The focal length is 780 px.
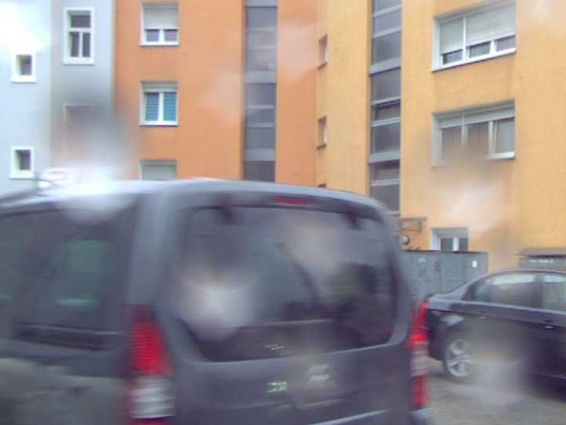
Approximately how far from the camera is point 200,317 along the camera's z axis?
283 cm

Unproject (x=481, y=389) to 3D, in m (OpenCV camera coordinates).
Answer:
(2.26, 1.93, 8.74)

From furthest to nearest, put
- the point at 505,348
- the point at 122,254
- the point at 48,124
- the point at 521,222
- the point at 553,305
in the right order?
1. the point at 48,124
2. the point at 521,222
3. the point at 553,305
4. the point at 505,348
5. the point at 122,254

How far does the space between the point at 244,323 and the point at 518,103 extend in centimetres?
1935

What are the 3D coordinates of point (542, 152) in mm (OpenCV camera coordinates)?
(6746, -1484, 20249)

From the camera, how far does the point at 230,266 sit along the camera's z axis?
2.91 meters

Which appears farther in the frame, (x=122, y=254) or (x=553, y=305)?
(x=553, y=305)

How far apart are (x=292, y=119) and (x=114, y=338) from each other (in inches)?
1033

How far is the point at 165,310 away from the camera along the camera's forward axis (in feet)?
8.96

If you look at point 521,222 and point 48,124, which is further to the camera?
point 48,124

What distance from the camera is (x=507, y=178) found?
21.0m

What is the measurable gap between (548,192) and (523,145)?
1.44m

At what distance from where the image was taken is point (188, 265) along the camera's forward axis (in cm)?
283

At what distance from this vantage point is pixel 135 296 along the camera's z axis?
9.19 feet

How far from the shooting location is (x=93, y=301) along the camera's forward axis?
301cm

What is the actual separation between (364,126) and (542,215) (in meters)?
7.17

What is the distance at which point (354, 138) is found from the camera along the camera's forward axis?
25.7m

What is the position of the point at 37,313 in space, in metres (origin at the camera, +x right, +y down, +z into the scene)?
(-1.02, 0.41, 3.26)

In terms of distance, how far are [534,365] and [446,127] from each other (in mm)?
15646

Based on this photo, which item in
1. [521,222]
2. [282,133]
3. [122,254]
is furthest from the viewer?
[282,133]

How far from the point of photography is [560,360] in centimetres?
828

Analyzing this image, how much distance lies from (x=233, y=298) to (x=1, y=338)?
1.22m

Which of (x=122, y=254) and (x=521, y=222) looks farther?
(x=521, y=222)
